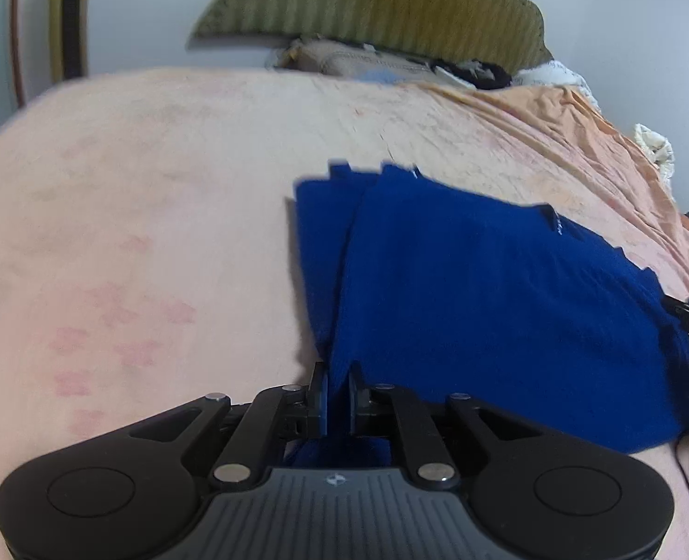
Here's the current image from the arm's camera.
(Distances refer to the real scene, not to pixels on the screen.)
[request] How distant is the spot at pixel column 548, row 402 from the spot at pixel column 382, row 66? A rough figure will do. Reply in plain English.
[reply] The actual distance between the spot at pixel column 382, row 66 and the spot at pixel column 548, row 402 is close to 104cm.
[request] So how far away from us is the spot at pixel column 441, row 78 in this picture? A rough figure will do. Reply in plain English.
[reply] The camera depth at the spot at pixel column 441, row 78 is 103cm.
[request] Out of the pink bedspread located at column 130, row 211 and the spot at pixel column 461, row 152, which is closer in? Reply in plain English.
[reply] Of the two, the pink bedspread located at column 130, row 211 and the spot at pixel column 461, row 152, the one nearest the camera is the pink bedspread located at column 130, row 211.
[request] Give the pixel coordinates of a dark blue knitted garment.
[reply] column 478, row 295
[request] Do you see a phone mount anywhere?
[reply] No.
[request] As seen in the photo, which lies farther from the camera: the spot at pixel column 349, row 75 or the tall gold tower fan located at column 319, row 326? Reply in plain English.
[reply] The camera can't see the tall gold tower fan from here.
